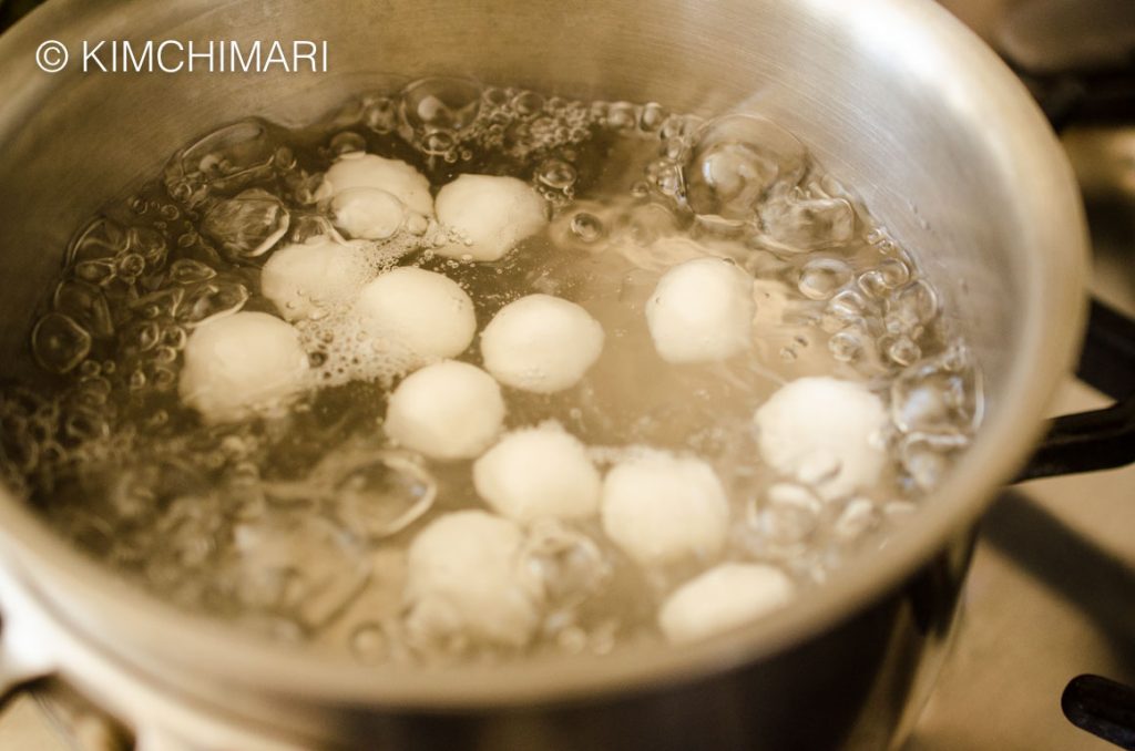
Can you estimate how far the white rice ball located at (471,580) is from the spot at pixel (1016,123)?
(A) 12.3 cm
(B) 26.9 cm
(A) 12.3 cm
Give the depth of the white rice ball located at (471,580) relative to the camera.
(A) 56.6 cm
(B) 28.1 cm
(B) 28.1 cm
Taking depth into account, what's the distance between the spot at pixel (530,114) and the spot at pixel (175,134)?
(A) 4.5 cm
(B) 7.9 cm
(B) 7.9 cm
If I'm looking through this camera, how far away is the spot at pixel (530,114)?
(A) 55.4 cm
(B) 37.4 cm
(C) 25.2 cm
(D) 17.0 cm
(B) 37.4 cm
